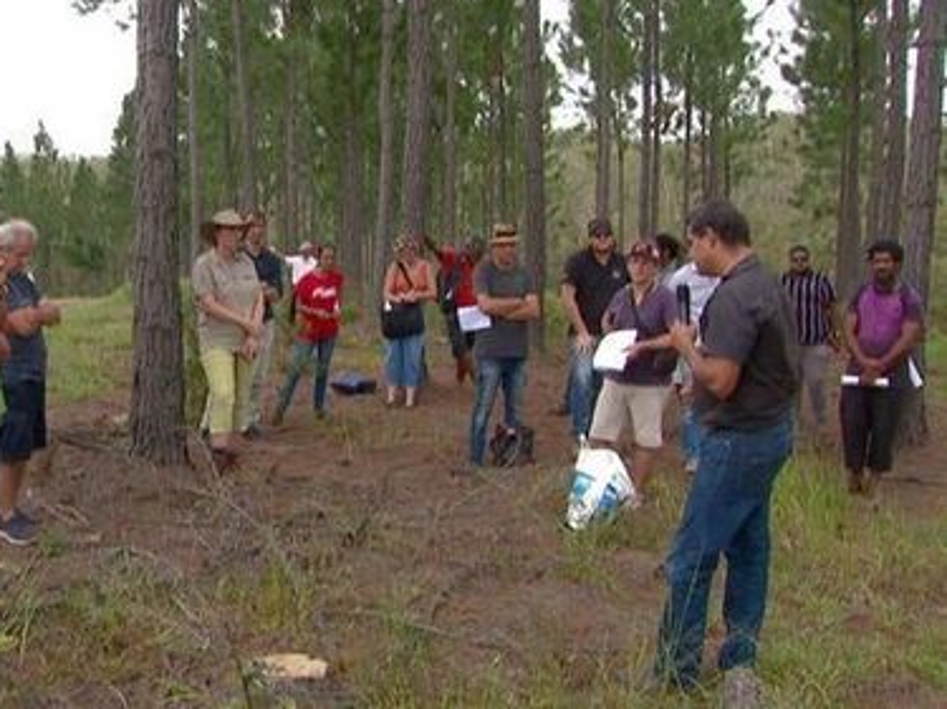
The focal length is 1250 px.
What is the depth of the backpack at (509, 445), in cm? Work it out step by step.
Opposite edges: (489, 445), (534, 445)
Actual span ≈ 30.5 cm
Apparent span = 534 − 489 = 45 px
Depth = focal length × actual span / apparent span = 1250 × 30.5 / 45 = 847.2 cm
